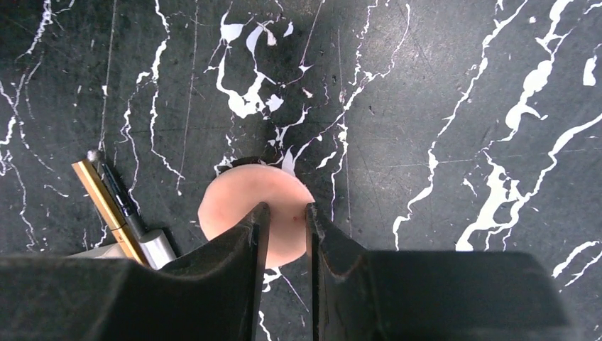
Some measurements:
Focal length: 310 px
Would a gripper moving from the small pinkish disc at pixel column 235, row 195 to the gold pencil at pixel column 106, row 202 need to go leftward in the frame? Yes.
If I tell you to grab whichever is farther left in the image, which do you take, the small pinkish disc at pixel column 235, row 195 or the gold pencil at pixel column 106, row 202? The gold pencil.
